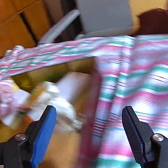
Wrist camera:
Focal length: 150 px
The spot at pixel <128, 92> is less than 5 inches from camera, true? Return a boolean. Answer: False
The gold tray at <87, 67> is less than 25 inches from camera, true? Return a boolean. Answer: True
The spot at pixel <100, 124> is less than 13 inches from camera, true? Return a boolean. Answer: True
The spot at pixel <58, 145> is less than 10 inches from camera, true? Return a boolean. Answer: True
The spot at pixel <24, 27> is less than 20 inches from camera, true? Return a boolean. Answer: False
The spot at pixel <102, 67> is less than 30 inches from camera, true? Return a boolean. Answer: True
